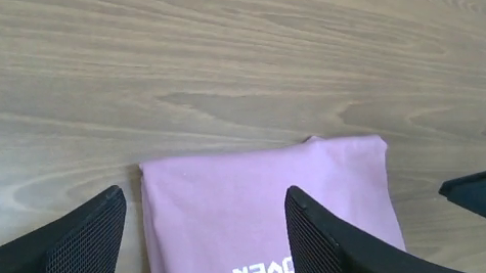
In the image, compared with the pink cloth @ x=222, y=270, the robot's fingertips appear higher.
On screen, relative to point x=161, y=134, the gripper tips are lower.
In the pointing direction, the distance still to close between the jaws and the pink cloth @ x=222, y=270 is 4 cm.
